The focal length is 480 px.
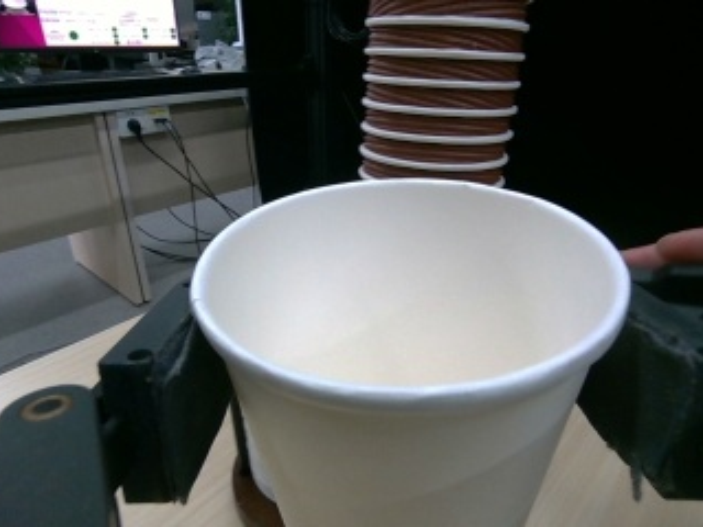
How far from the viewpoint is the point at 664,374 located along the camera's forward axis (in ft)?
0.219

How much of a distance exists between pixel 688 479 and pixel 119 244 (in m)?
1.810

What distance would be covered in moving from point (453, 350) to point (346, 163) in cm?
139.6

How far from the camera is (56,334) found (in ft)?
5.203

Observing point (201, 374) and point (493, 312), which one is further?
point (493, 312)

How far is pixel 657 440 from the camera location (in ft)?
0.229

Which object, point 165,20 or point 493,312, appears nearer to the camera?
point 493,312

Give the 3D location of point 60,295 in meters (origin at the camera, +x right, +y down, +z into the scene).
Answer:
(-1.101, 0.121, 1.819)

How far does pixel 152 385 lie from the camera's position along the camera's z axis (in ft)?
0.219

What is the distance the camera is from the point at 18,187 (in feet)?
4.465

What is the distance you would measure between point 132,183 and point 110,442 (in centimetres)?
168.4

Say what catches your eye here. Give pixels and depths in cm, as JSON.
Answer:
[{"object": "cup", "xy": [403, 363], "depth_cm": 12.5}]

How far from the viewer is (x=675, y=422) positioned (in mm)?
66

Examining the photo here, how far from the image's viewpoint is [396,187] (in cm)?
11.3

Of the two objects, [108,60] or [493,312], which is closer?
[493,312]

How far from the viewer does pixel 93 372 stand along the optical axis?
0.393 meters

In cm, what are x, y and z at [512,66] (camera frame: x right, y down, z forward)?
(8.4, -10.2, 24.3)

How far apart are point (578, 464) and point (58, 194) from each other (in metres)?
1.564
